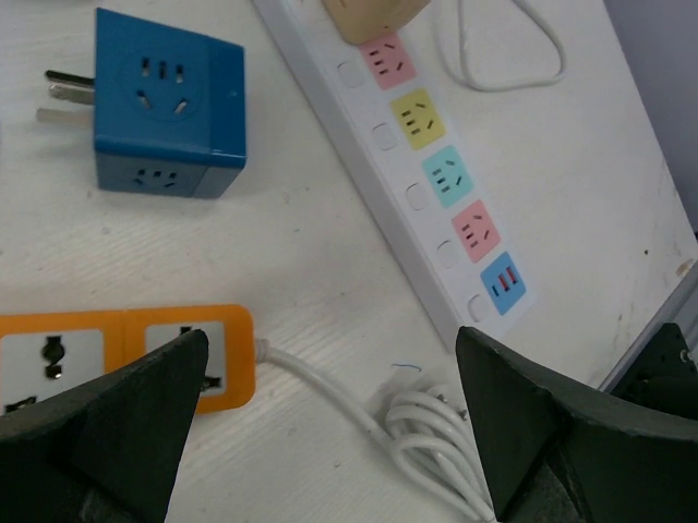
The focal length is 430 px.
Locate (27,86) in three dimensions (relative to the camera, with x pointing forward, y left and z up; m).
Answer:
(0.197, 0.154, 0.084)

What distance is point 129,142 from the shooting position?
16.2cm

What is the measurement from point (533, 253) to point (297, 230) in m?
0.213

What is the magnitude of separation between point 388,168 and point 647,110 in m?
0.467

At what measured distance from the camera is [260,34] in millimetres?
260

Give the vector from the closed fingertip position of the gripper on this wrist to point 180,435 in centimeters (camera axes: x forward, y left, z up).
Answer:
(-2.5, 4.3, -2.5)

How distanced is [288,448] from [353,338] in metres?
0.073

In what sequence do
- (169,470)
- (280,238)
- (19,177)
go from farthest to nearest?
(280,238) → (19,177) → (169,470)

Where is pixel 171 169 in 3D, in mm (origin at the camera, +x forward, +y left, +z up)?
(181, 79, 41)

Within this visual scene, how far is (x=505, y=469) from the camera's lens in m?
0.105

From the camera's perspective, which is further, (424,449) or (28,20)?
(424,449)

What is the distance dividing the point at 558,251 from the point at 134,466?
0.368m

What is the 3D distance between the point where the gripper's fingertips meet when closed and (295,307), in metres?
0.104

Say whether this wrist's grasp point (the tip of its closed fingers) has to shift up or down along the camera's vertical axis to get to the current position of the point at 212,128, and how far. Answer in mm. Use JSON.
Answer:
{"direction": "up", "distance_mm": 82}

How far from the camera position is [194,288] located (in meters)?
0.223

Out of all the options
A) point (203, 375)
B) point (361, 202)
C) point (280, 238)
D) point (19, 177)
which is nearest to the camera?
point (203, 375)

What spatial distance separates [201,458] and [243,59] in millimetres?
194

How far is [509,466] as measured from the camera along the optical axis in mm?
102

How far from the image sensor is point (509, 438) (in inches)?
4.02

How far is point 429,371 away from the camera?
0.290 metres

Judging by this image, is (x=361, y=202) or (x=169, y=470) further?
(x=361, y=202)

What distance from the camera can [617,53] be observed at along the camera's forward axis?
475 millimetres

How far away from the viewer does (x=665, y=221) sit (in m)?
0.480

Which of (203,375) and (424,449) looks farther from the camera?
(424,449)

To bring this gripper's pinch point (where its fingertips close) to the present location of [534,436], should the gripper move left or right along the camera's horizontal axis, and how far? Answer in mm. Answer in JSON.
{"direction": "right", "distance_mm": 46}

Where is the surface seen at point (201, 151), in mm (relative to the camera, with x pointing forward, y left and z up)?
(176, 64, 47)

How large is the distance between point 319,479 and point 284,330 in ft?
0.289
